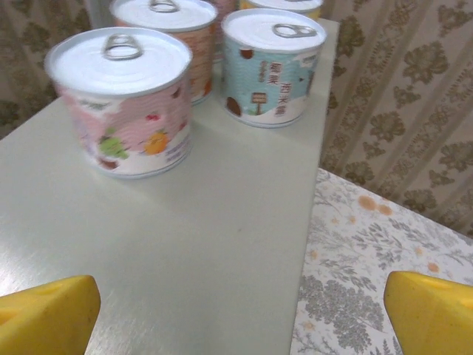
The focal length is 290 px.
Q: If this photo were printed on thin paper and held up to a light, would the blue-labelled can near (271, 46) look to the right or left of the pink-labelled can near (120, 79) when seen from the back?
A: left
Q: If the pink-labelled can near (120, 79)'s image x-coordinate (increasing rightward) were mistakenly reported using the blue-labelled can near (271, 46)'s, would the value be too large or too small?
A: too large
